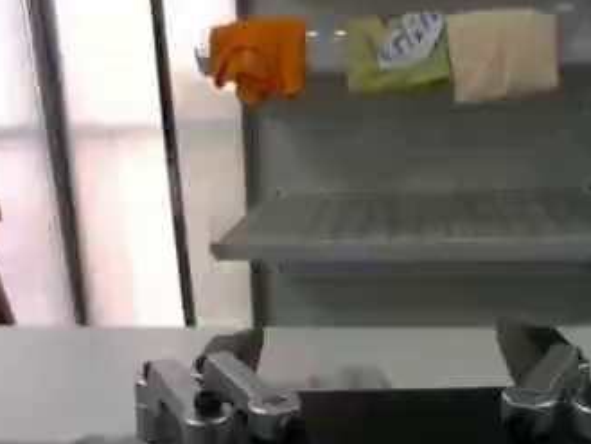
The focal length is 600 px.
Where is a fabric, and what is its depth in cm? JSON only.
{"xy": [503, 49], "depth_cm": 106.1}
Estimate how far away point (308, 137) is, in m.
1.503
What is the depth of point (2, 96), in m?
1.850
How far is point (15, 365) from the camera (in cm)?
57.1
